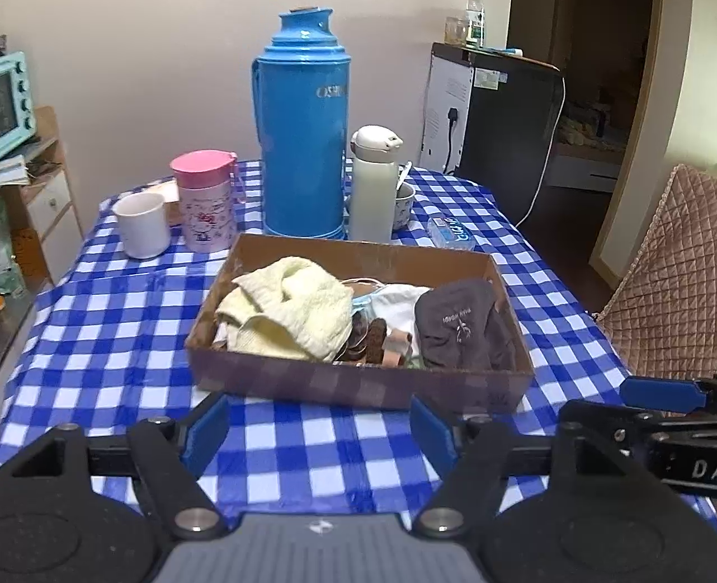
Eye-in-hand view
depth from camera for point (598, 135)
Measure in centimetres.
The depth is 307.5 cm.
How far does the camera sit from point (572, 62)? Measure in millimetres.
It's about 2611 mm away.
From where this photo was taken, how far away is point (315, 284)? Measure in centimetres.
About 46.5 cm from the camera.
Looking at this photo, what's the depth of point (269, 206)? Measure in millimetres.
Depth: 608 mm.
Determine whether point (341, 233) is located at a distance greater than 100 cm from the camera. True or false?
false
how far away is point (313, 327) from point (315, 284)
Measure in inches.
~2.8 in
